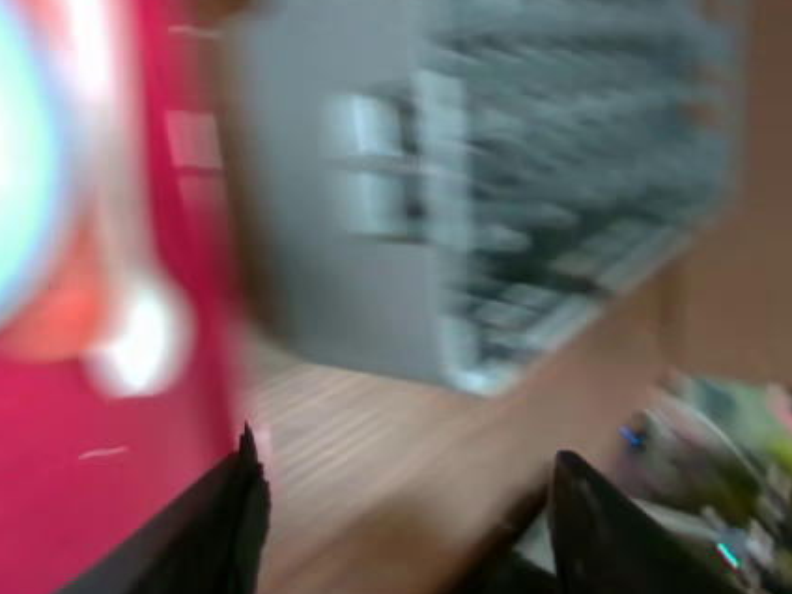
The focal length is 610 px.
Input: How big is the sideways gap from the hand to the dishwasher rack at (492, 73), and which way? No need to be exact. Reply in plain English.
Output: 6 cm right, more or less.
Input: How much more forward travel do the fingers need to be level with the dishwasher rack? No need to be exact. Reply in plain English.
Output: The dishwasher rack: 34 cm.
